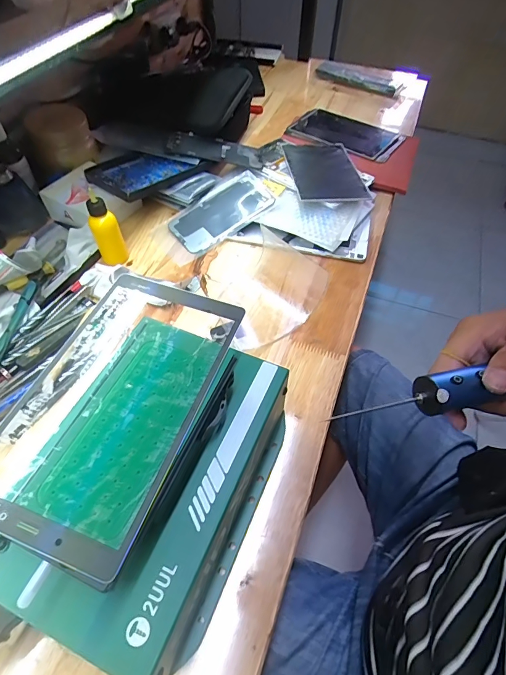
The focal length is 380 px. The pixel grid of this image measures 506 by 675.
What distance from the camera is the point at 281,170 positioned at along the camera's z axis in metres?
0.620

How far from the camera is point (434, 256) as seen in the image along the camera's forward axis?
1.804m

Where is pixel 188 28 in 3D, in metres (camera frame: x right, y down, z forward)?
(-0.134, -0.642, 0.794)

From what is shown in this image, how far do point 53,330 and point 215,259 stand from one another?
0.742 feet

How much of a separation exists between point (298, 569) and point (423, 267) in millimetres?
1666

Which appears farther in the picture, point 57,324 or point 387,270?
point 387,270

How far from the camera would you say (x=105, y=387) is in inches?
10.76

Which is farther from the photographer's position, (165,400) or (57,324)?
(57,324)

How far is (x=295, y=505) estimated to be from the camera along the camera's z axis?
1.159ft

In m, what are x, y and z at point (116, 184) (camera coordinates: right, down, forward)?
(-0.194, -0.217, 0.541)

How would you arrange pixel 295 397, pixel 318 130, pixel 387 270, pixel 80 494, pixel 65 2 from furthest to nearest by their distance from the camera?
pixel 387 270 > pixel 318 130 > pixel 295 397 > pixel 65 2 > pixel 80 494

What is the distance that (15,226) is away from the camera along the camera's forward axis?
53.7cm

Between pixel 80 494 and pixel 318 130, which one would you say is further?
pixel 318 130

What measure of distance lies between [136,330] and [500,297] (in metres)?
1.645

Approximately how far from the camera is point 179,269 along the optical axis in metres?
0.527

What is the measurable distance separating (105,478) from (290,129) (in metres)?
0.685

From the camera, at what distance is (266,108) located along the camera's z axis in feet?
2.531

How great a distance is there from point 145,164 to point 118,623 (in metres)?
0.574

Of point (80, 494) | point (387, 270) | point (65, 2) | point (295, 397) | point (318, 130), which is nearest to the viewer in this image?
point (80, 494)

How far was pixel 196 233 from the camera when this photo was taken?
56.0cm

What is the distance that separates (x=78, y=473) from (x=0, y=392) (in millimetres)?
237

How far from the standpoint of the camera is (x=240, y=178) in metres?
0.598

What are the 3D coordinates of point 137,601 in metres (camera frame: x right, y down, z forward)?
(-0.071, 0.162, 0.235)
